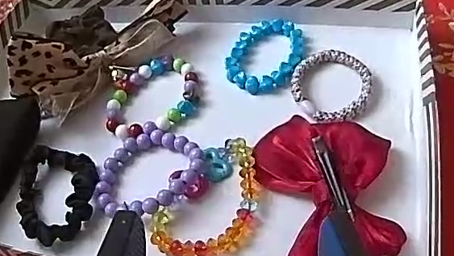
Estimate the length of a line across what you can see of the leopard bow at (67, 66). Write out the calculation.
True span ≈ 12.2 cm
Edges: (10, 83), (171, 38)
Apparent span = sqrt((171 - 10)^2 + (83 - 38)^2) = 167 px
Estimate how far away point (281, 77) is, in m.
0.334
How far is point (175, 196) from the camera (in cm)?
28.7
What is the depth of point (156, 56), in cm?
37.7
